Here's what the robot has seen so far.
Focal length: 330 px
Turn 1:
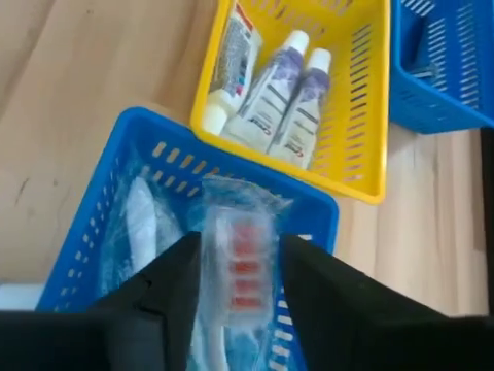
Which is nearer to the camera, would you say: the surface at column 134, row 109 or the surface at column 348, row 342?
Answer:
The surface at column 348, row 342
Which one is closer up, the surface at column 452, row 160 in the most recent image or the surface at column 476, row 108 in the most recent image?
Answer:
The surface at column 476, row 108 in the most recent image
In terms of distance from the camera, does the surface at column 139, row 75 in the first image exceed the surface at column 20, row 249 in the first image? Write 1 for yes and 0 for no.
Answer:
1
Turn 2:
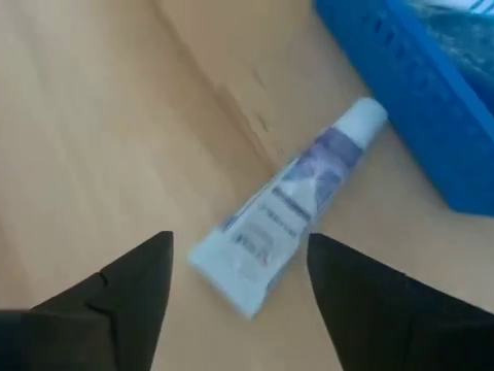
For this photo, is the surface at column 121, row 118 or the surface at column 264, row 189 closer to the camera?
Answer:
The surface at column 264, row 189
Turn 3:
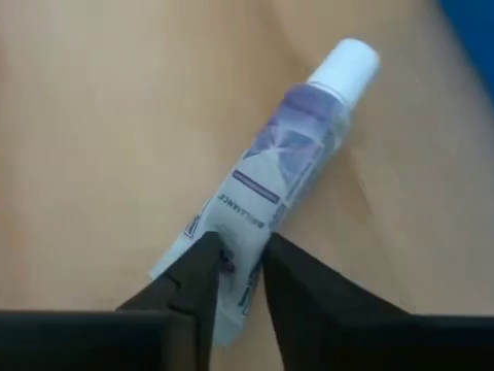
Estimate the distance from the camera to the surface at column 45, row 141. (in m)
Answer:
0.127 metres
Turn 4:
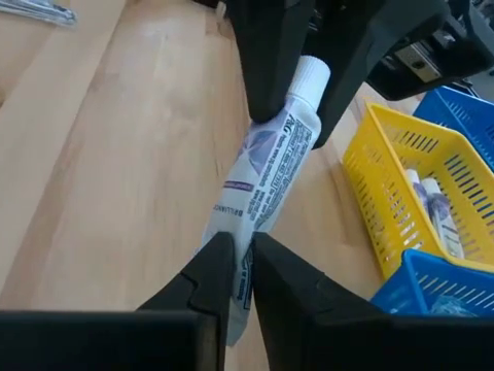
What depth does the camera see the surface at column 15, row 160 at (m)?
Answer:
0.187 metres
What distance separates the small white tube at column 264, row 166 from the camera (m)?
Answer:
0.108 metres
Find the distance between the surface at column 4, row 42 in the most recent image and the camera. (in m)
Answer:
0.244 metres
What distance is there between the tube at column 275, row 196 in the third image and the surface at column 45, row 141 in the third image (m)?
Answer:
0.095 metres
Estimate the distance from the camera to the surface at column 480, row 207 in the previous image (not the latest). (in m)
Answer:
0.123 metres
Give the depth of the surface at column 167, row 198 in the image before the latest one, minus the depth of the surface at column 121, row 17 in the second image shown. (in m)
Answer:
-0.055 metres
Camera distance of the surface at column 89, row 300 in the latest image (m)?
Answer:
0.158 metres
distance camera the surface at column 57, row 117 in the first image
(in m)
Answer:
0.168 metres
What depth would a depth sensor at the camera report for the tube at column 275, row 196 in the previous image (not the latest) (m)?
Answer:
0.103 metres
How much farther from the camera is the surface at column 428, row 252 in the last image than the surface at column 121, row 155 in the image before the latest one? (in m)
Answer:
0.082 metres
